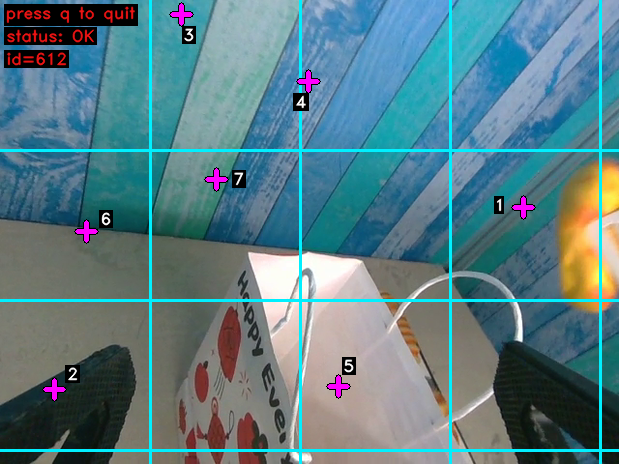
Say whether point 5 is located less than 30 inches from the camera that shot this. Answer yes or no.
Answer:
Yes.
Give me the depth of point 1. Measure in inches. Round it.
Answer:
34
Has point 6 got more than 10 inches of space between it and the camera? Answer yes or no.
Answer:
Yes.
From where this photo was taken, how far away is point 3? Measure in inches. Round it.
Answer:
16
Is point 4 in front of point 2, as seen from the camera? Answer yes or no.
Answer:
No.
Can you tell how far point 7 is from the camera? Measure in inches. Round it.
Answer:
23
